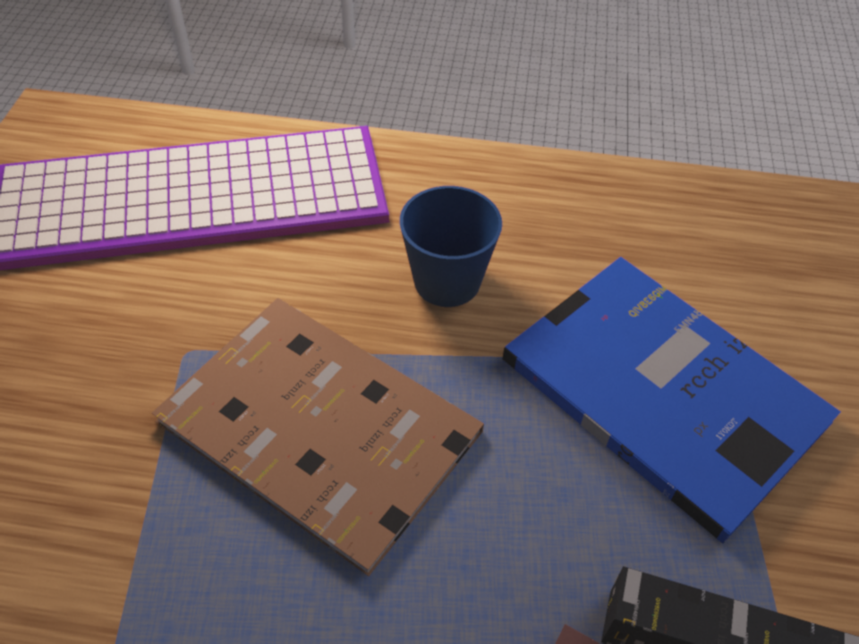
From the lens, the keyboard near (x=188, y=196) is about 790 mm away.
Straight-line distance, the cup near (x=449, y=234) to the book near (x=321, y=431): 218 mm.
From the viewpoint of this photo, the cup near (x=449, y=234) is 749 mm away.
